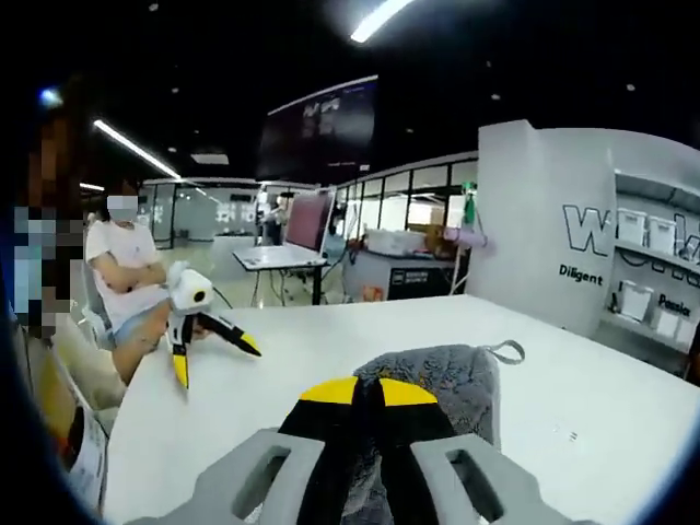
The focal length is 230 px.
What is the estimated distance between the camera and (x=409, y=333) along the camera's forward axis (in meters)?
0.573

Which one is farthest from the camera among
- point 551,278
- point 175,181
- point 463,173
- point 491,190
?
point 175,181

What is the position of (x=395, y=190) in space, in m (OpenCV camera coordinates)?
(0.712, -1.819, 4.862)

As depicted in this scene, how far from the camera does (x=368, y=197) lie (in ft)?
18.696

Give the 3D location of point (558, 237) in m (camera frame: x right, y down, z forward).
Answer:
(2.008, -0.363, 1.736)

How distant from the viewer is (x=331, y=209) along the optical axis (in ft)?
2.367

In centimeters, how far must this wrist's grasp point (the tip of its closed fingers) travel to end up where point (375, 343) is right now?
38.8

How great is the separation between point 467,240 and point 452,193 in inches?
75.06

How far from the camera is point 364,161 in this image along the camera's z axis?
61.8 cm

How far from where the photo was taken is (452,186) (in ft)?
11.787

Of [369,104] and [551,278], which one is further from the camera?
[551,278]

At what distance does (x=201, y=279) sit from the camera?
30.6 cm

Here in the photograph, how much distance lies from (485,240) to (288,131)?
208.1cm

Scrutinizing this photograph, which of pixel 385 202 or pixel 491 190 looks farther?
pixel 385 202

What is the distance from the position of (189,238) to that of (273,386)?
6.703 metres

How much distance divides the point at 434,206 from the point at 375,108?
3669 mm

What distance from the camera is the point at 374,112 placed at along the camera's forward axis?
579mm

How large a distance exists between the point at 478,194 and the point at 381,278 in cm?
157.0

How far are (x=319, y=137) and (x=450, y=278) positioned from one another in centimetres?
229.5

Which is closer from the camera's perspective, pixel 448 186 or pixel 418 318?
pixel 418 318

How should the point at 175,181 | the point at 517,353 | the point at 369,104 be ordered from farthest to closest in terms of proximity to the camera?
the point at 175,181
the point at 369,104
the point at 517,353

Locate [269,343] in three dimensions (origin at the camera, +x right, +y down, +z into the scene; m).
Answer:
(-0.194, 0.147, 0.438)

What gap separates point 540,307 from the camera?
191.5 centimetres

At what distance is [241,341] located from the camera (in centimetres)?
34.1

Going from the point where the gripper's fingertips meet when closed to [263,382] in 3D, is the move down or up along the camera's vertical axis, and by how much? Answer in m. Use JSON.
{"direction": "down", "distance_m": 0.119}

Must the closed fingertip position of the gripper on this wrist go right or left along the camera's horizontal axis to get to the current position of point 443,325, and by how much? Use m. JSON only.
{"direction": "right", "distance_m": 0.225}

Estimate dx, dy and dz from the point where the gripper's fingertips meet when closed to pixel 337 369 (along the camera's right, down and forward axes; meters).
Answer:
(-0.057, 0.116, 0.261)
